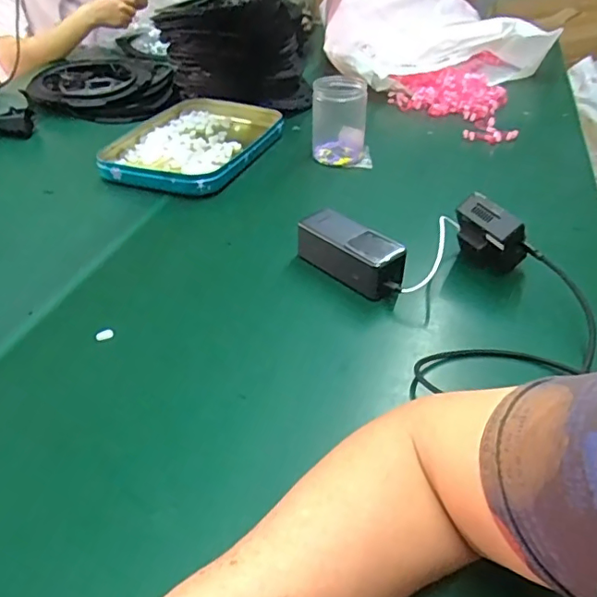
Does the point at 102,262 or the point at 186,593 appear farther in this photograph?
the point at 102,262

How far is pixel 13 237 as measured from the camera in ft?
2.47

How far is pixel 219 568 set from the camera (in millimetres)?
322

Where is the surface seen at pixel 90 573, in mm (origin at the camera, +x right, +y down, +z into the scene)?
(-143, 188, 376)

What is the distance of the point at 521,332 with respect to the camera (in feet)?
1.94

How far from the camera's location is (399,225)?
820 millimetres

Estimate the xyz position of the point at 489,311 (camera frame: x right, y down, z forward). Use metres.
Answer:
(0.221, 0.015, 0.624)

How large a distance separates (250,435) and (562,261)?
462mm

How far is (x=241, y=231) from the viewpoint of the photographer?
2.469 feet

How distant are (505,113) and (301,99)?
0.44 m

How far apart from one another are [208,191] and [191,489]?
19.40 inches

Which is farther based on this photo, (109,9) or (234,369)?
(109,9)

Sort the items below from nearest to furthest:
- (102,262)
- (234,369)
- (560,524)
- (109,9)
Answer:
(560,524) < (234,369) < (102,262) < (109,9)

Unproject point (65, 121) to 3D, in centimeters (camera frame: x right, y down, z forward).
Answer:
(-47.6, -36.2, 109.2)

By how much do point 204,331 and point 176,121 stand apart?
605 mm

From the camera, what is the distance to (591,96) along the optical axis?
1.98 m

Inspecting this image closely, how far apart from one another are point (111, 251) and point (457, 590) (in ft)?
1.82

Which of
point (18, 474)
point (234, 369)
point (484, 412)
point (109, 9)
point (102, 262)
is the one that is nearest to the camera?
point (484, 412)

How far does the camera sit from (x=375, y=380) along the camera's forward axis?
0.52 m

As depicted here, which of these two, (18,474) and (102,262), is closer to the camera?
(18,474)

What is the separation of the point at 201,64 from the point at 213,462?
0.86 metres

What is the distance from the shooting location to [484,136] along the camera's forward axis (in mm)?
1035

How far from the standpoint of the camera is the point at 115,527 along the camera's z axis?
40.2 cm
